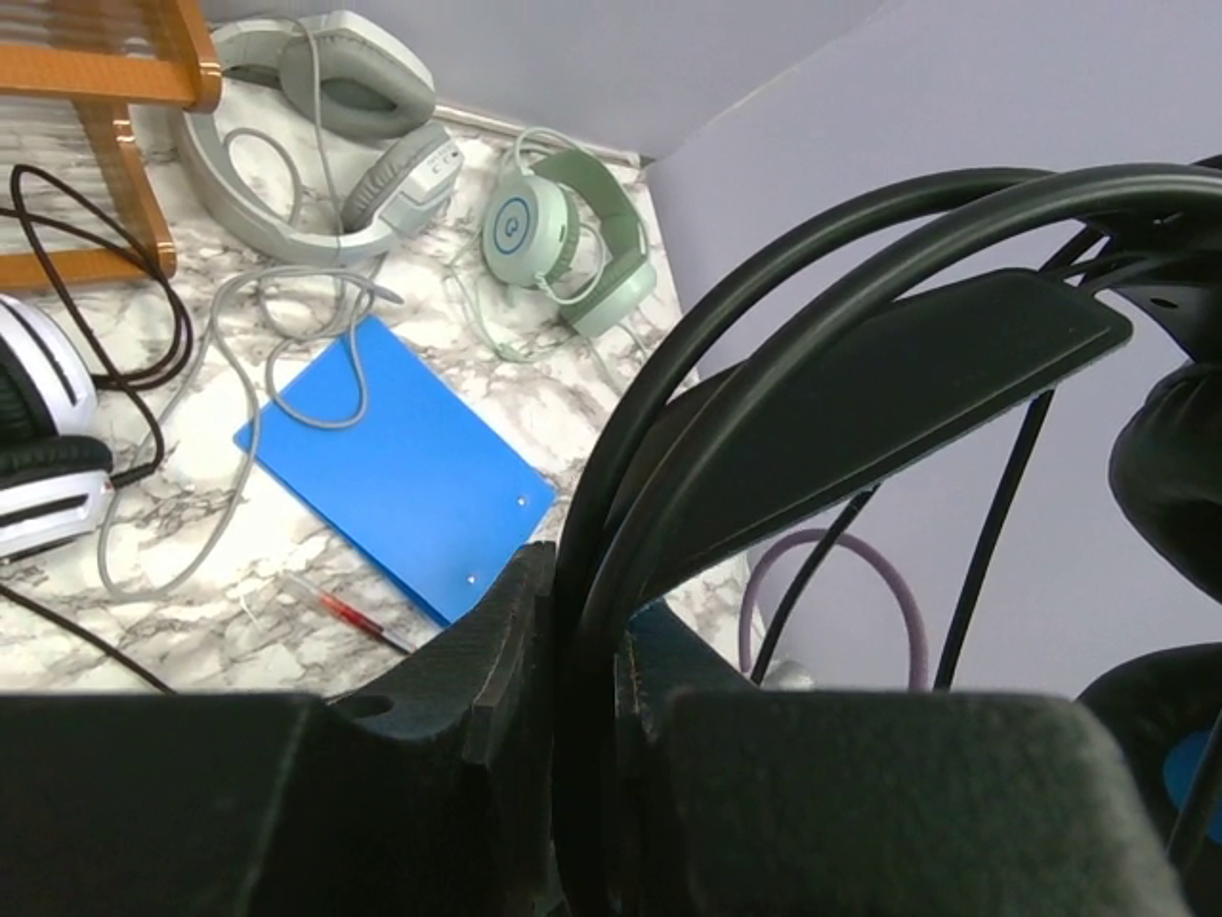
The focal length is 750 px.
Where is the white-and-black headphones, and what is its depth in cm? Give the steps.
Location: (58, 491)
Opposite edges: (56, 325), (56, 543)
Size in pixels = 543 - 325 = 218 px
True size ~ 11.2 cm
Distance = focal length * true size / size in pixels = 750 * 11.2 / 218 = 38.5 cm
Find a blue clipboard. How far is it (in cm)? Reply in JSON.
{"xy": [417, 486], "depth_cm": 60.3}
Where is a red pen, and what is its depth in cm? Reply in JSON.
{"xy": [294, 583], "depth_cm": 52.8}
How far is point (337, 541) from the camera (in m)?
0.558
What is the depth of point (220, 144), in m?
0.531
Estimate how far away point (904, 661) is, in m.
0.827
